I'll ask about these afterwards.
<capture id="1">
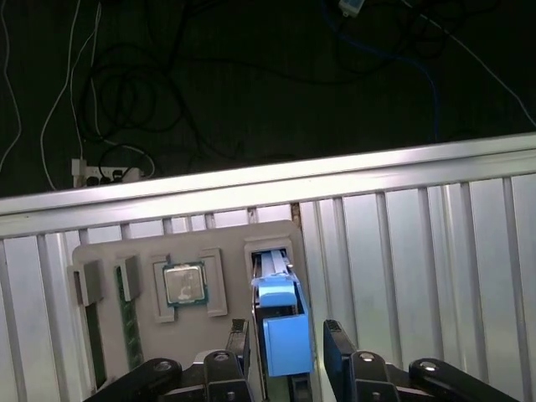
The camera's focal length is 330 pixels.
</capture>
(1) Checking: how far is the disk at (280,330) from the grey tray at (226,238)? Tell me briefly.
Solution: approx 15.9 cm
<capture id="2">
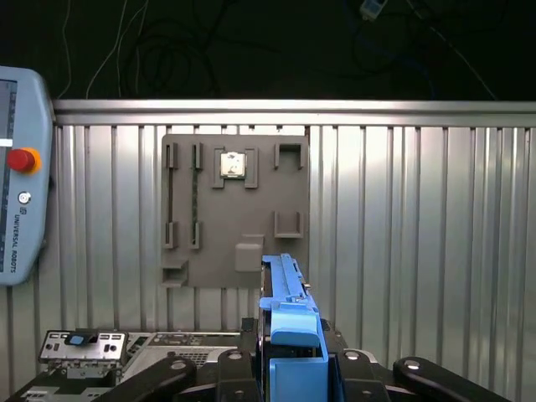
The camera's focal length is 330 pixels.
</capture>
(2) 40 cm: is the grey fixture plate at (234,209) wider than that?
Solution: no
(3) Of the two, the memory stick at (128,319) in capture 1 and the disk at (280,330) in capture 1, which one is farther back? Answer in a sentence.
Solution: My answer is the memory stick.
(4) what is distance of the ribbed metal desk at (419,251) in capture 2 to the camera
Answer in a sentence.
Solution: I'd estimate 48.1 cm.
